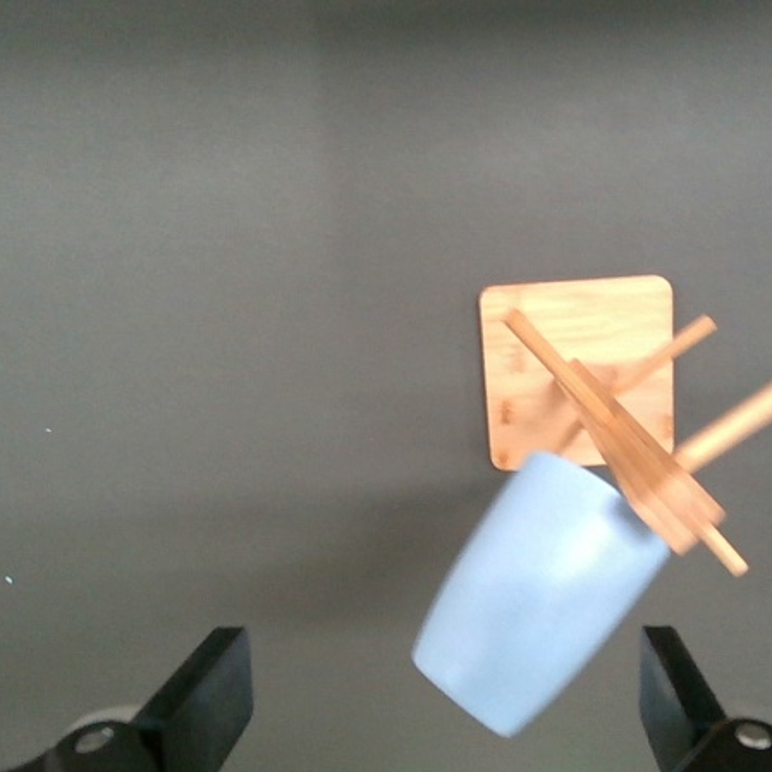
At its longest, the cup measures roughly 10.7 centimetres.
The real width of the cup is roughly 7.1 centimetres.
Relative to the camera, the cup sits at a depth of 26.7 centimetres.
